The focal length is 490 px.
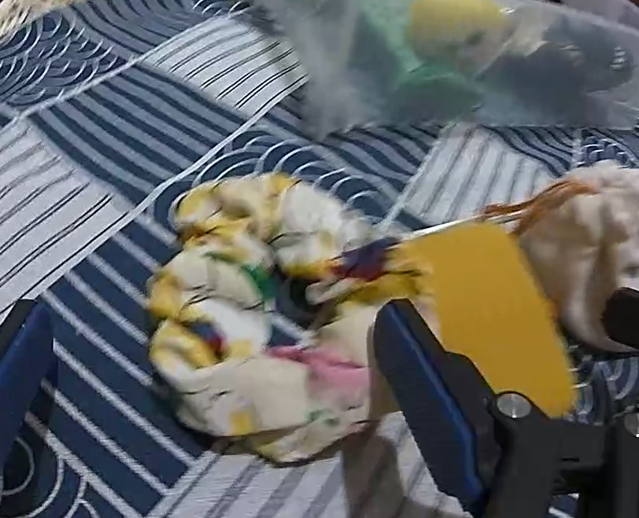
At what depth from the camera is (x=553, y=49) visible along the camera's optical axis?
200 millimetres

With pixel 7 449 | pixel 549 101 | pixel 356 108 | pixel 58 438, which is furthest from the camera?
pixel 549 101

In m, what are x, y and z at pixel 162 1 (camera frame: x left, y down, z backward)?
(0.091, -0.156, -0.252)

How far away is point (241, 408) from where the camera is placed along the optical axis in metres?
0.11

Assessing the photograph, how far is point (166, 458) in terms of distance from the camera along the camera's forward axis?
0.376ft

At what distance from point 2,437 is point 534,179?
9.06 inches

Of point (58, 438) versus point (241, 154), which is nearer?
point (58, 438)

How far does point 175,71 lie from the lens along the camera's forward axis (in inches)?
8.38

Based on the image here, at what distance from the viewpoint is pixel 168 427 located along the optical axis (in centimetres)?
12.0

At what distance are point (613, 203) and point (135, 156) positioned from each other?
17.5cm

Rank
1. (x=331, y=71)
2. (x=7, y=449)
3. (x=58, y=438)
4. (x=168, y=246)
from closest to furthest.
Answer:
(x=7, y=449), (x=58, y=438), (x=168, y=246), (x=331, y=71)

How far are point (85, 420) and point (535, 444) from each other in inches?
4.21

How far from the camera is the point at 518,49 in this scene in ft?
0.64

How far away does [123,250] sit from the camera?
5.86 inches

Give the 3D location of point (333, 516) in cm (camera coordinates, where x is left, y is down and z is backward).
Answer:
(-0.7, 6.8, -11.5)

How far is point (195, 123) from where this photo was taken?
19.2 centimetres

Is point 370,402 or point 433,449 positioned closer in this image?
point 433,449

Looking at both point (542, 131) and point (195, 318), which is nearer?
point (195, 318)

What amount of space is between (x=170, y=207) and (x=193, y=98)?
67 millimetres

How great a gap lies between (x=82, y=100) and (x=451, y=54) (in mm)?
163

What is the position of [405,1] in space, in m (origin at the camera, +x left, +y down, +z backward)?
(-0.036, -0.092, -0.158)

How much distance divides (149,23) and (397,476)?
25.1 centimetres

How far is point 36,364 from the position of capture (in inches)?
3.75
